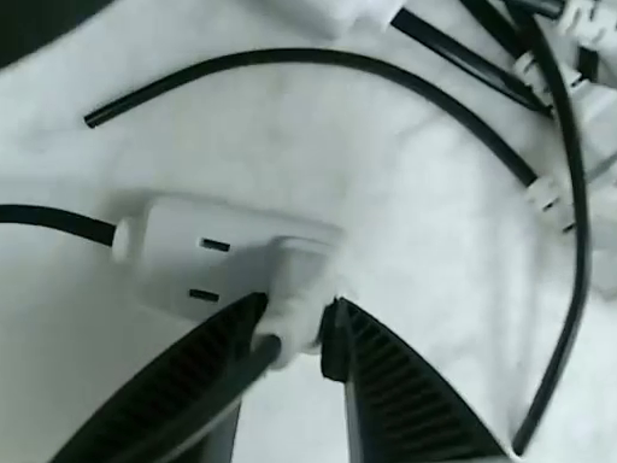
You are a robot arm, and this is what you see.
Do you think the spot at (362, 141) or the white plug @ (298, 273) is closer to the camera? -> The white plug @ (298, 273)
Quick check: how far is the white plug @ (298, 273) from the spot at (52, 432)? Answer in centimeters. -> 8.1 centimeters
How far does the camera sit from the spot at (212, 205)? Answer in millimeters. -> 138 millimeters
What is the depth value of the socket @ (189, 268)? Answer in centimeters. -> 13.6 centimeters
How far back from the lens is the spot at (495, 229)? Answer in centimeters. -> 14.7 centimeters
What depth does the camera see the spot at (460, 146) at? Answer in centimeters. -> 14.7 centimeters
